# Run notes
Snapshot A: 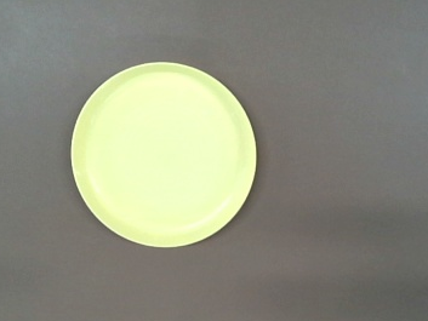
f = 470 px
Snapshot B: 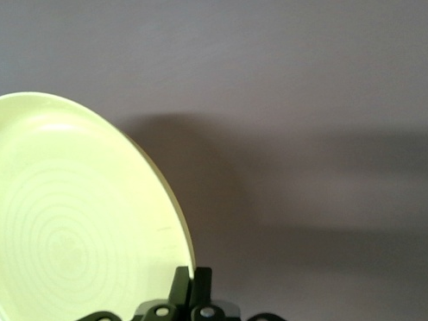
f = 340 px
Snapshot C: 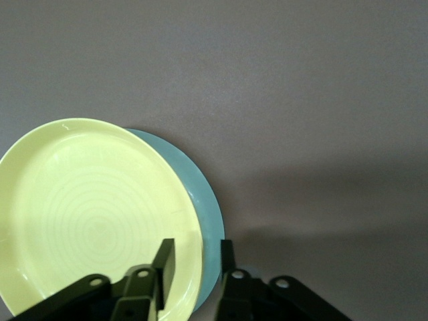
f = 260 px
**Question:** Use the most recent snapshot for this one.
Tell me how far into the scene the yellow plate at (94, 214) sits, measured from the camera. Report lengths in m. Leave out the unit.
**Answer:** 0.219

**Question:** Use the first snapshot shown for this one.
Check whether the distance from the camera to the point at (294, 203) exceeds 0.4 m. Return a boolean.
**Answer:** True

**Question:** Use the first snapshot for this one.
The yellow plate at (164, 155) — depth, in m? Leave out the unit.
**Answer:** 0.487

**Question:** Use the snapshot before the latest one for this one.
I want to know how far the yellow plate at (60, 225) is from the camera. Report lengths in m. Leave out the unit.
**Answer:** 0.195

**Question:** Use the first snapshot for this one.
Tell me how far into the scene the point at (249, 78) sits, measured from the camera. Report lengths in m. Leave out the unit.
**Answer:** 0.485

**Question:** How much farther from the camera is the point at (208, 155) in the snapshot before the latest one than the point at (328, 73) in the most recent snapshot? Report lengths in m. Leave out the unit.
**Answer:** 0.080

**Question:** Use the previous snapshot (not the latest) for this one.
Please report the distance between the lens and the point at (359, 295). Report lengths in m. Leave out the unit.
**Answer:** 0.258

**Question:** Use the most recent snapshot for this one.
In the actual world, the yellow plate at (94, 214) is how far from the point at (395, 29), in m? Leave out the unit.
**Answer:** 0.267

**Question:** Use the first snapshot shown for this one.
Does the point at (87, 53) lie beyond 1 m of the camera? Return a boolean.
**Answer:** False

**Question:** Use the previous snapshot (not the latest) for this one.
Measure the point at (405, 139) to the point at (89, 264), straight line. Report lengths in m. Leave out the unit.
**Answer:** 0.221

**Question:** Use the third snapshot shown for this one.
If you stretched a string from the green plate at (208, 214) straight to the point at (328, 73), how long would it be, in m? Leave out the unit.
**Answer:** 0.136

